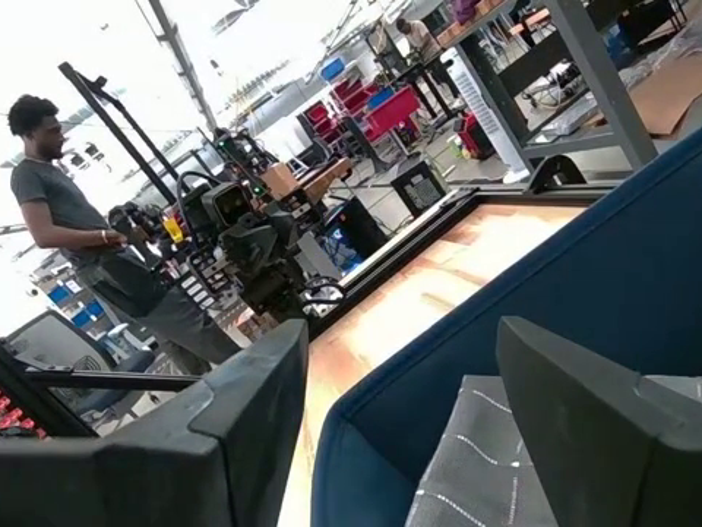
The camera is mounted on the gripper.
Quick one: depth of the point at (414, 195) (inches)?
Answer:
110 in
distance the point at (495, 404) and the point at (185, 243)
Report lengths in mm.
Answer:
477 mm
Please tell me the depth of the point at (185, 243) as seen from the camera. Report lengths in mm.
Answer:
584 mm
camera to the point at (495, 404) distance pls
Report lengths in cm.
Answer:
20 cm
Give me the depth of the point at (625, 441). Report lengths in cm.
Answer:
6 cm
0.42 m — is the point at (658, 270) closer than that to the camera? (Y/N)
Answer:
Y
